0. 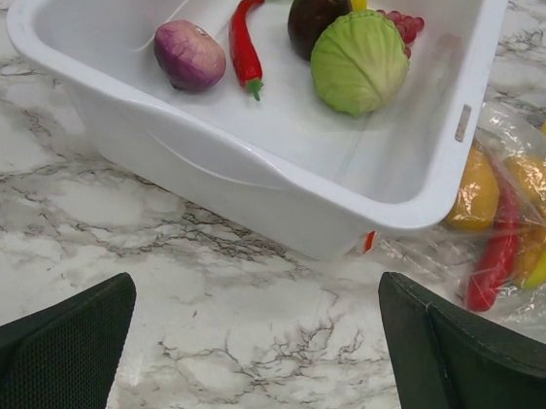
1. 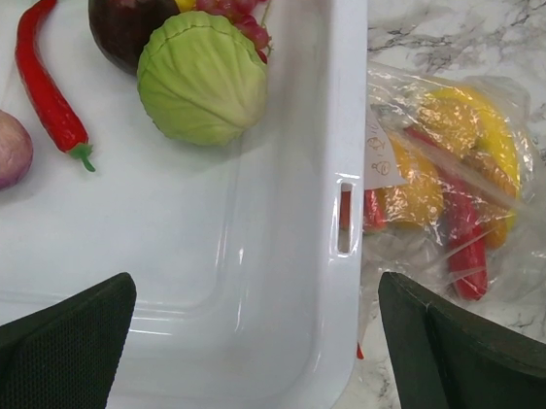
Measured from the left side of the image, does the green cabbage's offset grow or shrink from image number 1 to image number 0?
grow
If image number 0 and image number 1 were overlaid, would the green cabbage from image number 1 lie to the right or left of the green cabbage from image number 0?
left
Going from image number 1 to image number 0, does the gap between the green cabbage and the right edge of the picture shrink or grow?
shrink
